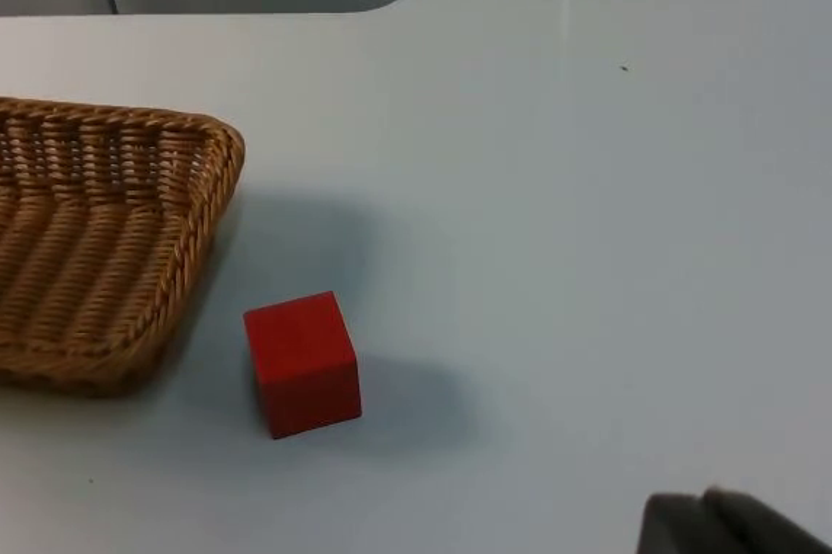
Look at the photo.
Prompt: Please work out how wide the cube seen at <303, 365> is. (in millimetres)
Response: 52 millimetres

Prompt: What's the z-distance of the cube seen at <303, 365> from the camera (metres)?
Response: 0.436 metres

